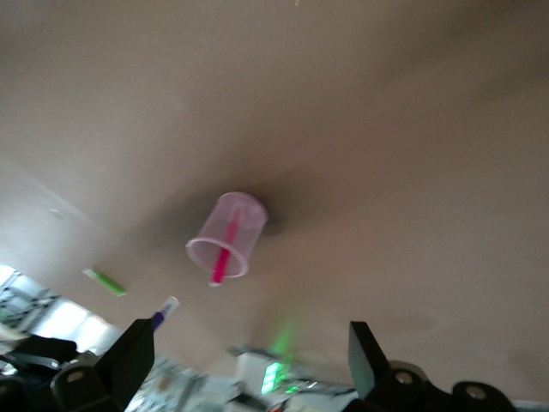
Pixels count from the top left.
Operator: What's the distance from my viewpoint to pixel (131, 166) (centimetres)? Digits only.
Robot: 53.8
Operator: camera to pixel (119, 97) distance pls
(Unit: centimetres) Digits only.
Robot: 43.9
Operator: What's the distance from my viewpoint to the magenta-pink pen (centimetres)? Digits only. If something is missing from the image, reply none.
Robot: 47.5
